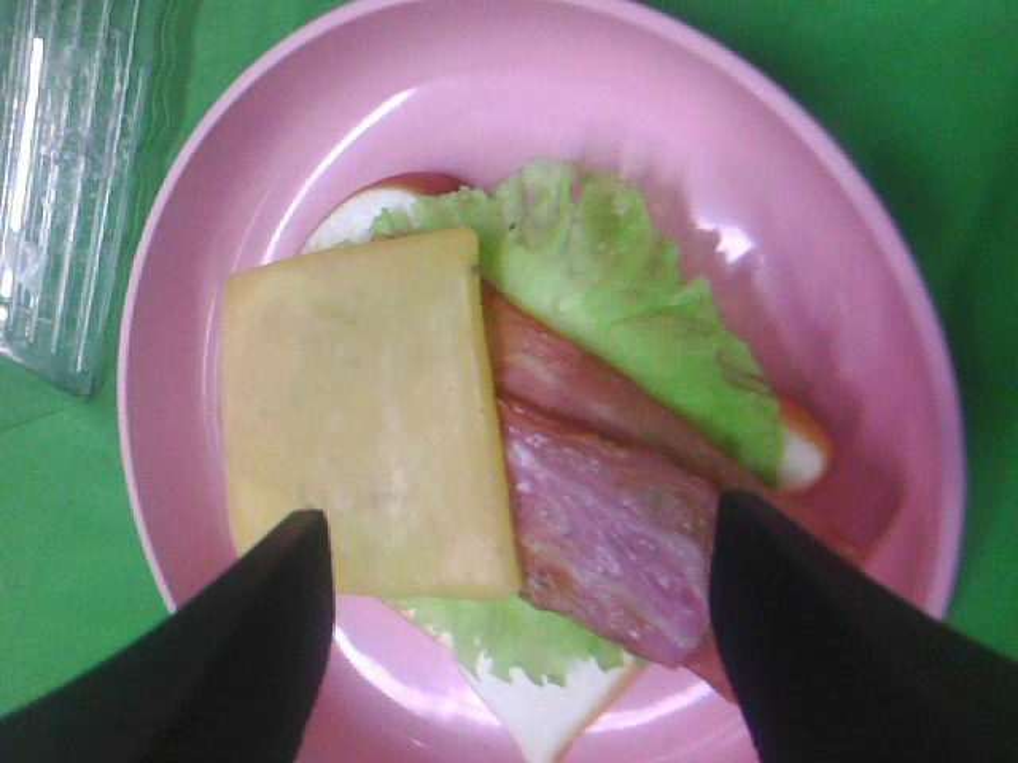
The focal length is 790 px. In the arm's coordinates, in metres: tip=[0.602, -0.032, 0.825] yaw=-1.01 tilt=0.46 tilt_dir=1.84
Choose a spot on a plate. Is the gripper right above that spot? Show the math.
Plate: pixel (465, 88)
Spot straight below the gripper: (612, 448)
Gap right in the picture ~ -0.048 m
Gap up in the picture ~ 0.076 m
Picture right, in the arm's axes = (cos(yaw), sin(yaw)) = (cos(-1.01), sin(-1.01)) = (0.532, -0.847)
Picture up, in the arm's axes = (-sin(yaw), cos(yaw)) = (0.847, 0.532)
Move = gap right * picture right + gap up * picture up = -0.048 * (0.532, -0.847) + 0.076 * (0.847, 0.532) = (0.039, 0.081) m
Target = tip + move = (0.602, -0.032) + (0.039, 0.081) = (0.641, 0.049) m
Length of the move = sqrt(0.039**2 + 0.081**2) = 0.090 m
Lined up (within 0.02 m)? 0.090 >= 0.02, so no
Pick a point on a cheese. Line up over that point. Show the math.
Cheese: pixel (358, 414)
Spot straight below the gripper: (612, 448)
Gap right in the picture ~ -0.062 m
Gap up in the picture ~ 0.000 m
Picture right, in the arm's axes = (cos(yaw), sin(yaw)) = (cos(-1.01), sin(-1.01)) = (0.532, -0.847)
Picture up, in the arm's axes = (-sin(yaw), cos(yaw)) = (0.847, 0.532)
Move = gap right * picture right + gap up * picture up = -0.062 * (0.532, -0.847) + 0.000 * (0.847, 0.532) = (-0.033, 0.053) m
Target = tip + move = (0.602, -0.032) + (-0.033, 0.053) = (0.569, 0.021) m
Length of the move = sqrt((-0.033)**2 + 0.053**2) = 0.062 m
Lined up before moving (within 0.02 m)? 0.062 >= 0.02, so no
